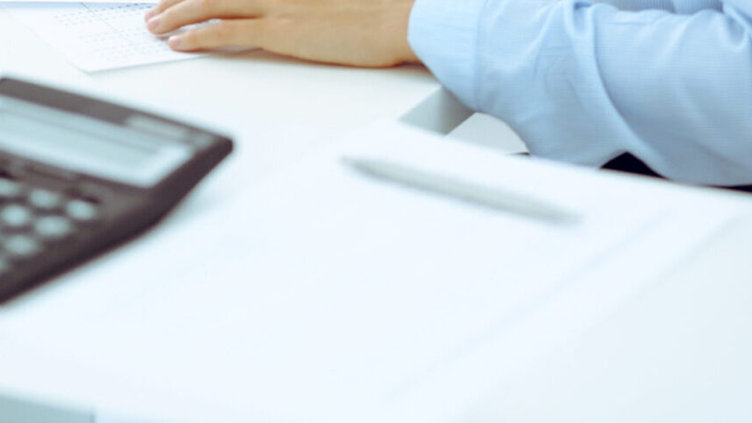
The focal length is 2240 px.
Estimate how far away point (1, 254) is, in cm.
91.9
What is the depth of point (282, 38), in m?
1.152
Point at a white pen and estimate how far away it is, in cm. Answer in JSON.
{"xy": [462, 189], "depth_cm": 97.5}
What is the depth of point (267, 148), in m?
1.049
